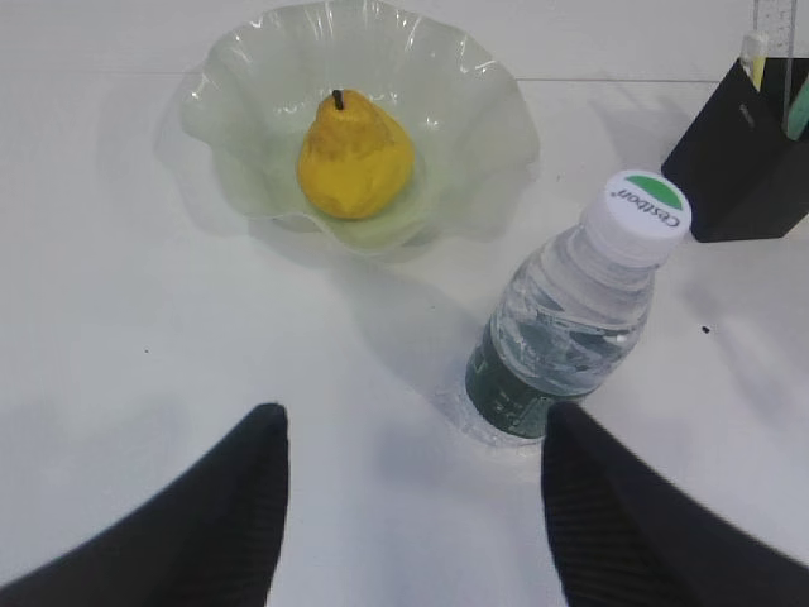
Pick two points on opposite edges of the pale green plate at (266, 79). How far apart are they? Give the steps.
Real span ≈ 20.8 cm
Edge pixels: (201, 71), (516, 175)
Span in pixels = sqrt((516 - 201)^2 + (175 - 71)^2) = 332 px
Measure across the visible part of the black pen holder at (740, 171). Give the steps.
Real span ≈ 11.5 cm
Edge pixels: (730, 69), (740, 239)
Span in pixels = sqrt((740 - 730)^2 + (239 - 69)^2) = 170 px
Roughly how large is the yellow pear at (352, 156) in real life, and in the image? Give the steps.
Real span ≈ 6.9 cm
Edge pixels: (317, 206), (385, 113)
Span in pixels = sqrt((385 - 317)^2 + (206 - 113)^2) = 115 px
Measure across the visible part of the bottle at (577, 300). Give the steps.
Real span ≈ 5.6 cm
Edge pixels: (524, 261), (635, 343)
Span in pixels = sqrt((635 - 524)^2 + (343 - 261)^2) = 138 px
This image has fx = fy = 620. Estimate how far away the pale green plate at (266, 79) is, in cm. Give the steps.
Depth = focal length * real span / span in pixels = 620 * 20.8 / 332 = 38.8 cm
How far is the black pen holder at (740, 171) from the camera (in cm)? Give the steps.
Depth = focal length * real span / span in pixels = 620 * 11.5 / 170 = 41.9 cm
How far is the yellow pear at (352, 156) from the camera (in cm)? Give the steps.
Depth = focal length * real span / span in pixels = 620 * 6.9 / 115 = 37.2 cm
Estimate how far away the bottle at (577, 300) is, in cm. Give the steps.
Depth = focal length * real span / span in pixels = 620 * 5.6 / 138 = 25.2 cm
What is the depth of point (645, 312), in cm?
25.1
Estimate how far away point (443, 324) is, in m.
0.38
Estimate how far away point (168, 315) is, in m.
0.36
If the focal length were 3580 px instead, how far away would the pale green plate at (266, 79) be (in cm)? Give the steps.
Depth = focal length * real span / span in pixels = 3580 * 20.8 / 332 = 224.3 cm
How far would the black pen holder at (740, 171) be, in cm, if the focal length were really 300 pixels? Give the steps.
Depth = focal length * real span / span in pixels = 300 * 11.5 / 170 = 20.3 cm
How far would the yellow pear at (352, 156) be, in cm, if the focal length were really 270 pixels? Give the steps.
Depth = focal length * real span / span in pixels = 270 * 6.9 / 115 = 16.2 cm
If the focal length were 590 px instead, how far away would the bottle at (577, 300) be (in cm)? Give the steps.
Depth = focal length * real span / span in pixels = 590 * 5.6 / 138 = 23.9 cm
